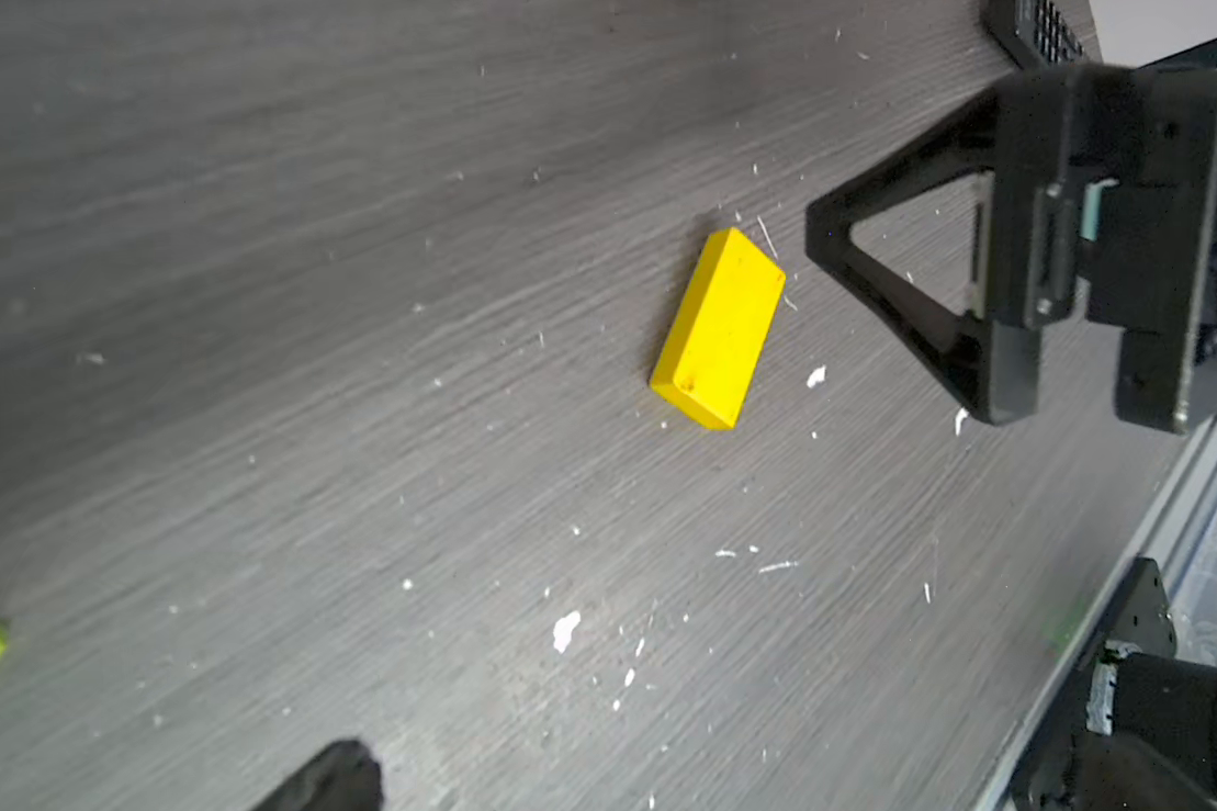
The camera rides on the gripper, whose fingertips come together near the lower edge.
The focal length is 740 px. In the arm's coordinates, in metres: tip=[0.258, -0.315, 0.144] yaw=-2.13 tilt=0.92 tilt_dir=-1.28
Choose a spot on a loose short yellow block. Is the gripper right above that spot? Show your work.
Loose short yellow block: at (719, 329)
Spot straight below the gripper: (394, 647)
Error right in the image ≈ 0.096 m
Error up in the image ≈ 0.090 m
Image right, in the arm's axes = (cos(yaw), sin(yaw)) = (cos(-2.13), sin(-2.13)) = (-0.531, -0.848)
Image up, in the arm's axes = (-sin(yaw), cos(yaw)) = (0.848, -0.531)
Move = error right * image right + error up * image up = 0.096 * (-0.531, -0.848) + 0.090 * (0.848, -0.531) = (0.025, -0.129) m
Goal = tip + move = (0.258, -0.315) + (0.025, -0.129) = (0.283, -0.444) m
Distance to move = sqrt(0.025^2 + (-0.129)^2) = 0.131 m
Lined up (within 0.02 m)? 0.131 >= 0.02, so no
